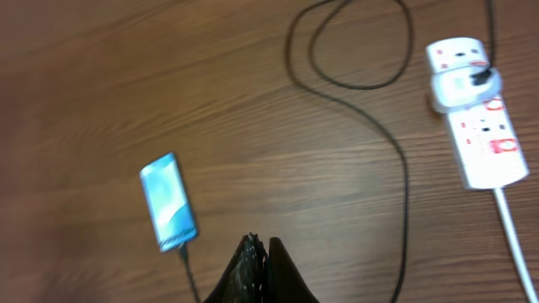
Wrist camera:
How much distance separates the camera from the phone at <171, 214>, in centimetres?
Estimated at 46.6cm.

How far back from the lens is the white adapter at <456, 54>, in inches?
Looks like 14.4in.

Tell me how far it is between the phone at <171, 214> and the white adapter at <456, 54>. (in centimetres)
My estimate is 49.3cm.

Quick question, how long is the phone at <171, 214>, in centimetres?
around 15.7cm

